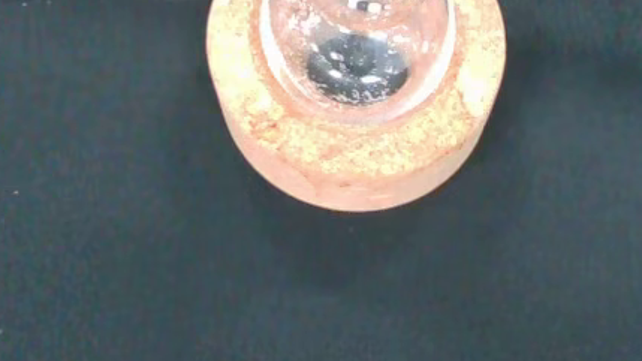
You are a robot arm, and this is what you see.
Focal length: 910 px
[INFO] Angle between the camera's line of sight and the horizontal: 71 degrees
